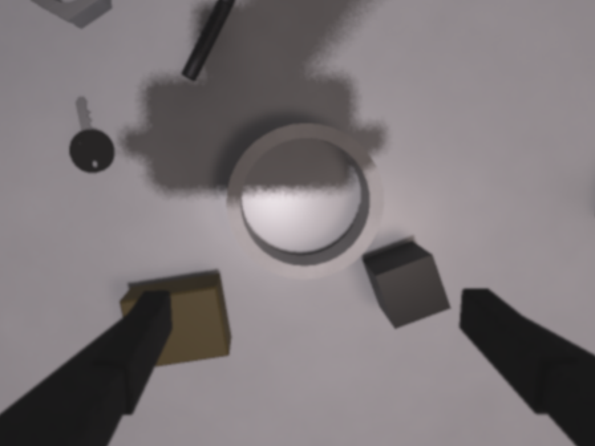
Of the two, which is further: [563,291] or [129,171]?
[563,291]

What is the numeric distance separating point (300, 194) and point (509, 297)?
0.156 meters

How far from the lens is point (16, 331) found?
0.288 metres

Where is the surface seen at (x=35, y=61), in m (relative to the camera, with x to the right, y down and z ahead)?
(-0.159, -0.098, 0.257)

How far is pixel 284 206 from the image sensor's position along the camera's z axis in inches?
11.31

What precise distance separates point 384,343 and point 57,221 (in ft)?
0.751

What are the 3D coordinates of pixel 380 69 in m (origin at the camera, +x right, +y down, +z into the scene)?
(0.050, -0.094, 0.276)

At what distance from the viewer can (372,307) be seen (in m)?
0.306

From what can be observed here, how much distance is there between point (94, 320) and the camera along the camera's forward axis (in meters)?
0.291

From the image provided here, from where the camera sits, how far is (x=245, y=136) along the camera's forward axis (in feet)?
0.907

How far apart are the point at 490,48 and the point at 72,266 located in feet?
0.972

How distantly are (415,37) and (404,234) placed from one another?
122 millimetres

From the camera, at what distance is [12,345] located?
290 millimetres

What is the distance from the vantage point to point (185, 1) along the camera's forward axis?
10.16 inches

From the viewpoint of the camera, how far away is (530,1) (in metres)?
0.276
